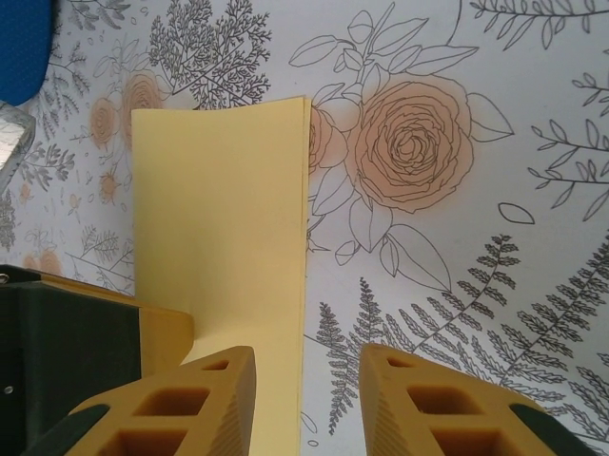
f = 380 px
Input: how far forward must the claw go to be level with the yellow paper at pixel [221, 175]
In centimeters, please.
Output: 8.5 centimeters.
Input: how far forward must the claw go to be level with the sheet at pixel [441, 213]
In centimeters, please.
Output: 3.0 centimeters.
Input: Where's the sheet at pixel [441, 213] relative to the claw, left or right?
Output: Right.
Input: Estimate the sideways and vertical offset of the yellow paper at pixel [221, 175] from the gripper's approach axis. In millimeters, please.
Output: Left 37 millimeters, then up 21 millimeters.
